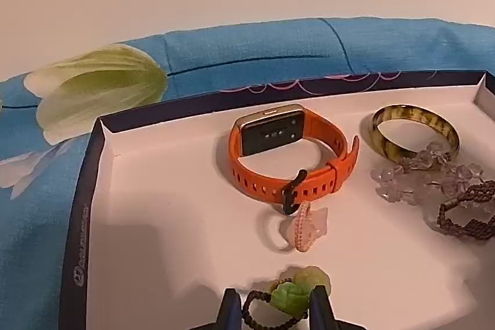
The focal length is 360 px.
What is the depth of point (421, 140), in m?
0.22
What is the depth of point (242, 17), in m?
0.27
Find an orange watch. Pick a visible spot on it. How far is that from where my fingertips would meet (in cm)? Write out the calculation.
Where the fingertips would meet: pixel (271, 300), depth ≈ 13.1 cm
Orange watch: pixel (258, 132), depth ≈ 20.1 cm
Forward = object depth - fingertip depth = 20.1 - 13.1 = 7.0 cm
Right of the fingertips ≈ -0.8 cm
Down from the fingertips ≈ -7.7 cm
Distance = sqrt(forward^2 + right^2 + down^2) = sqrt(7.0^2 + (-0.8)^2 + (-7.7)^2) = 10.4 cm
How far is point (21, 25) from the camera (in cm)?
21.6
